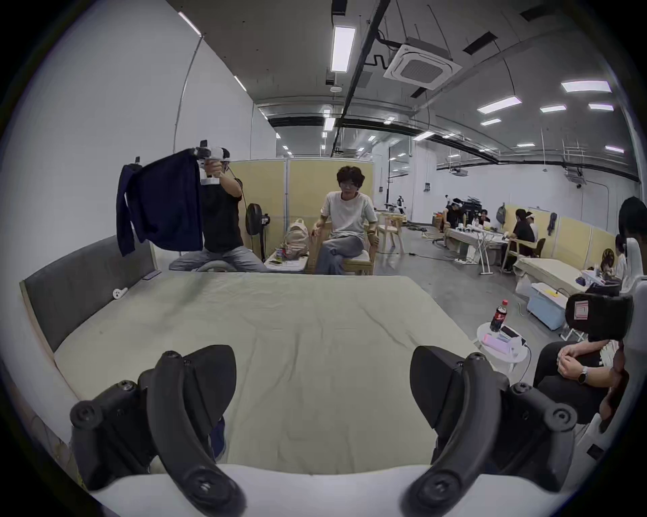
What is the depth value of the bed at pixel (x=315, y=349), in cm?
about 62.5 cm

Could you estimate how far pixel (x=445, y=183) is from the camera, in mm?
about 6851 mm

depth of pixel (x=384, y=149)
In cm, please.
about 693.5 cm

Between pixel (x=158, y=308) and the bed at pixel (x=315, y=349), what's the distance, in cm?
about 85.0 cm

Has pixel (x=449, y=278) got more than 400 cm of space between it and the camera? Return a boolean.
false

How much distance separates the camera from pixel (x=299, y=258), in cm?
about 200.7 cm

